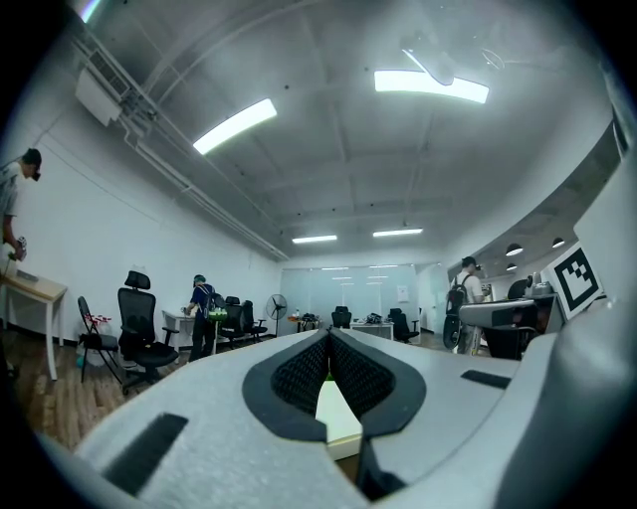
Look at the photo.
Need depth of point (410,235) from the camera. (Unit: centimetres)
Approximately 456.2 cm
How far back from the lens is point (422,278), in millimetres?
Approximately 4392 mm
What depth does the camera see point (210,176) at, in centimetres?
Approximately 266.2 cm
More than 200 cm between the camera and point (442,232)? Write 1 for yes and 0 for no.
1
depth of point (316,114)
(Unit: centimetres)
Approximately 183.8 cm
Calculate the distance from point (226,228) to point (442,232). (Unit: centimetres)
Approximately 638.8 cm
